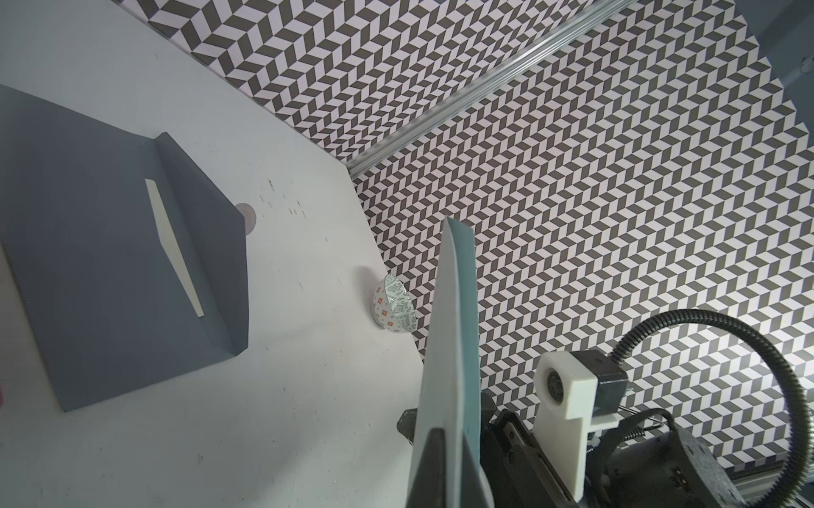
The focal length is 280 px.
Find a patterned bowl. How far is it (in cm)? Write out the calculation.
Location: (383, 311)
Opposite edges: (381, 280), (400, 332)
Apparent size = √((400 - 381)² + (332 - 280)²) = 55 px
Real size ≈ 9.8 cm
Depth = focal length × real size / apparent size = 280 × 9.8 / 55 = 49.9 cm
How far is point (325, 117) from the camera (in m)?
0.615
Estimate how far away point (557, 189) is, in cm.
68.9
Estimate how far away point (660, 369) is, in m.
0.637
